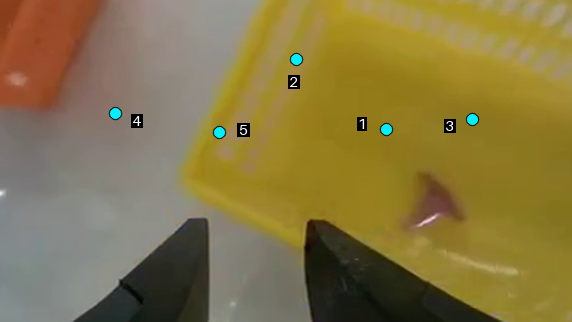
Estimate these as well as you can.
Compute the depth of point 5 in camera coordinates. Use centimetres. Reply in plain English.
Close to 17.8 cm.
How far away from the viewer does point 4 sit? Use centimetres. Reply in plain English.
Around 24.1 cm.
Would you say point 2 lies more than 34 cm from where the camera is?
no
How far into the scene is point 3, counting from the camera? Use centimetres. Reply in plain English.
About 21.6 cm.
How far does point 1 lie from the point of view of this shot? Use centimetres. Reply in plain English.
Estimated at 22.0 cm.
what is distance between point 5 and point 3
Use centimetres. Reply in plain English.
Somewhere around 10.6 cm.
